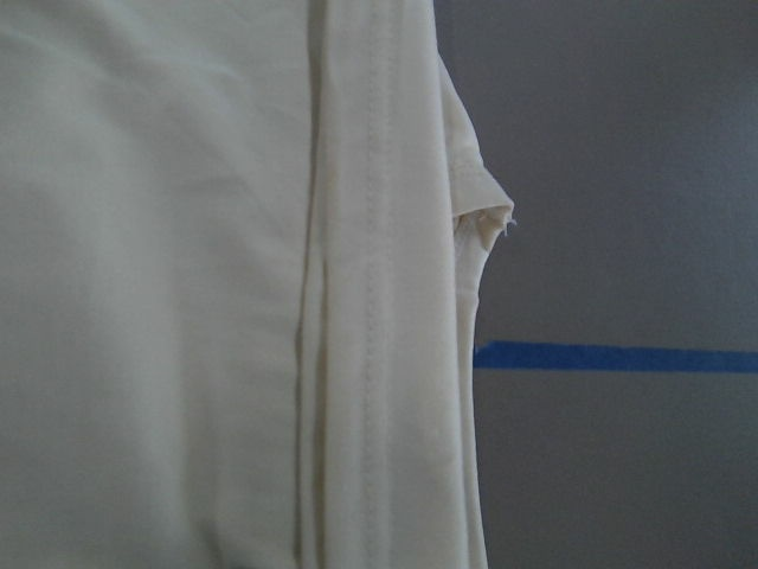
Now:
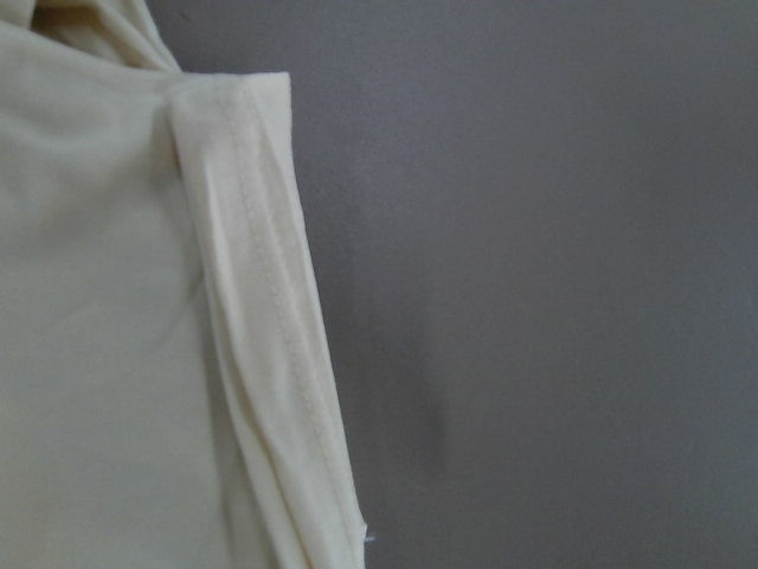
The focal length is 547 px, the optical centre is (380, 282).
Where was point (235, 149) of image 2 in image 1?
out of view
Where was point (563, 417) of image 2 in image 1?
[646, 167]
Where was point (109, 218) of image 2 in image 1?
out of view
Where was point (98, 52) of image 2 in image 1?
out of view
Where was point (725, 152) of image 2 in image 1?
out of view
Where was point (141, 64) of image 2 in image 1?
out of view
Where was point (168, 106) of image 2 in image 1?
out of view
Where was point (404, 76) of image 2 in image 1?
out of view
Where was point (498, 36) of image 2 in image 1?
out of view
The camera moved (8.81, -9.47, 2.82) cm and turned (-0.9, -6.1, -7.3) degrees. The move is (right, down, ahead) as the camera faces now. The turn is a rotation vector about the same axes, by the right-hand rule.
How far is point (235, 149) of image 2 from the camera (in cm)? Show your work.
Match in image 1: out of view, so can't triangulate
Estimated depth ≈ 18.0 cm
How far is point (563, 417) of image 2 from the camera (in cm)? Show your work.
Match in image 1: (646, 167)
Lens distortion: small
With the camera's turn undone = (646, 167) rotated by (0.9, 6.1, 7.3) degrees = (737, 191)
Parallax in y = 191 − 417 = -226 px
Pixels from centre = 191 − 282 = -91 px
Depth = (focal length × move down − pixels from centre × move ahead) / parallax = (547 × (-9.47) − (-91) × 2.82) / (-226) = (-5180.09 − (-256.62)) / (-226) = -4923.47 / (-226) = 21.8 cm
